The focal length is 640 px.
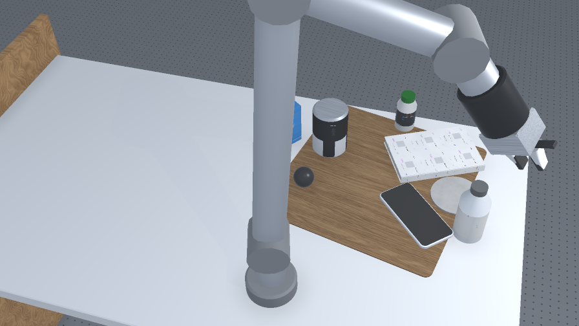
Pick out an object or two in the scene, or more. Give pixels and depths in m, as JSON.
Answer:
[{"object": "bottle", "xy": [406, 111], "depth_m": 1.390}, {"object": "phone", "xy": [416, 215], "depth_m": 1.249}, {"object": "can", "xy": [329, 127], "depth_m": 1.313}, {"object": "coaster", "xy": [448, 193], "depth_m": 1.294}]

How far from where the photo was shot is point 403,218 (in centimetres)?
124.4

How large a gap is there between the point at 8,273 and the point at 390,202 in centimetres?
73.4

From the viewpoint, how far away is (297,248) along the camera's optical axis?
1213 millimetres

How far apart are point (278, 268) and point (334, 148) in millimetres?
382

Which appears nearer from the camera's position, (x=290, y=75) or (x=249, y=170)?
(x=290, y=75)

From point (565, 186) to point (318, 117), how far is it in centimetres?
133.6

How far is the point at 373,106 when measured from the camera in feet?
8.520

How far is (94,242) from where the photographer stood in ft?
4.051

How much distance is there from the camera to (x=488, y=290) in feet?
3.736

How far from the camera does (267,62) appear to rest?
30.54 inches

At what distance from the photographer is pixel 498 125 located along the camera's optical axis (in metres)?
0.863

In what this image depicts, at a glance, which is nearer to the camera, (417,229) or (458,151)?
(417,229)

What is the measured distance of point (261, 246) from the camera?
101.6 cm

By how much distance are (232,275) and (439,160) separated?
495 mm

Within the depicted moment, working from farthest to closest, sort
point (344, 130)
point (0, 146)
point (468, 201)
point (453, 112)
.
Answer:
point (453, 112)
point (0, 146)
point (344, 130)
point (468, 201)

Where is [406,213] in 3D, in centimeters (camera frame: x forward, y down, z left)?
(125.5, 9.7, -22.8)

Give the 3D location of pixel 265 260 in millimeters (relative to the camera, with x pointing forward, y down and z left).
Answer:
(1036, 157, 38)
